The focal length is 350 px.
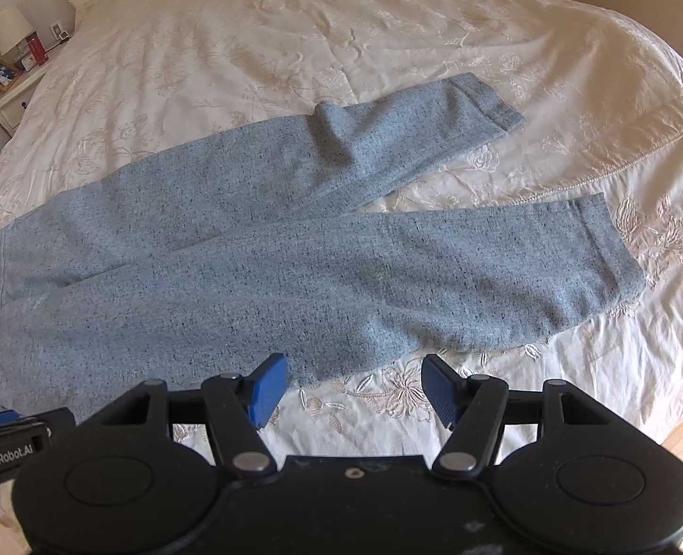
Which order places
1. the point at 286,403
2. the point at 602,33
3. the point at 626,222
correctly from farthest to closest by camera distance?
the point at 602,33 → the point at 626,222 → the point at 286,403

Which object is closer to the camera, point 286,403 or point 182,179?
point 286,403

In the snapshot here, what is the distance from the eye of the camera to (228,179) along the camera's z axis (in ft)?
1.355

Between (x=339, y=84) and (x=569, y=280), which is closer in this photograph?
(x=569, y=280)

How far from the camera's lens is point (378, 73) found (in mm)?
497

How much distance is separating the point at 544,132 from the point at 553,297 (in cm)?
28.9

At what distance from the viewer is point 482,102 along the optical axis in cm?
46.9

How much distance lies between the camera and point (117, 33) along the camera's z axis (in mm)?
750

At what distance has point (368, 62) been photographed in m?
0.511

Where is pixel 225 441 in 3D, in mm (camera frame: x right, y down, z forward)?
(-24, 33, 63)

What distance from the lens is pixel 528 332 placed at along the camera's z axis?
12.50 inches

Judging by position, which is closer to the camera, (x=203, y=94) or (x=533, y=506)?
(x=533, y=506)

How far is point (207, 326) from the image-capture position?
31.2 centimetres

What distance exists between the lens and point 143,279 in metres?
0.348

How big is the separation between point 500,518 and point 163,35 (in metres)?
1.045

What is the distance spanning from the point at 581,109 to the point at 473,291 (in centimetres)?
42.4

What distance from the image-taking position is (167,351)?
0.326 metres

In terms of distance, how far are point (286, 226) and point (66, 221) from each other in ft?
1.136

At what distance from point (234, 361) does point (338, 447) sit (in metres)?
0.130

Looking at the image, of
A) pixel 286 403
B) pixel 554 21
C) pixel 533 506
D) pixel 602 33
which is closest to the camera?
pixel 533 506

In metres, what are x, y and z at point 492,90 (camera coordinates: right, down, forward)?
(0.244, -0.309, 0.479)

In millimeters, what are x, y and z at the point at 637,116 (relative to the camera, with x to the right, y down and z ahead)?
(488, -271, 380)

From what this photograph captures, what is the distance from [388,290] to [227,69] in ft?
1.650
